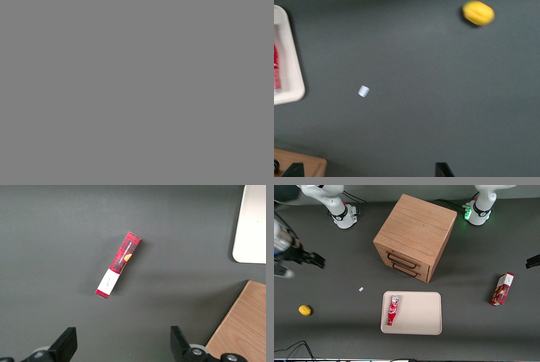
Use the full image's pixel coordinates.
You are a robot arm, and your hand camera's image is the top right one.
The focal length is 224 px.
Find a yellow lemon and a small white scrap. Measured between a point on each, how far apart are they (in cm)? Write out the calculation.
Yellow lemon: pixel (478, 13), depth: about 59.5 cm
Small white scrap: pixel (363, 91), depth: about 64.9 cm
Difference across the image: about 37.7 cm
Depth difference = 64.9 - 59.5 = 5.4 cm
Distance = sqrt(difference across the image^2 + depth difference^2) = sqrt(37.7^2 + 5.4^2) = 38.1 cm
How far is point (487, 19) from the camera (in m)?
0.60
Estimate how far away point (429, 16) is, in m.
0.63
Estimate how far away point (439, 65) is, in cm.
64.9
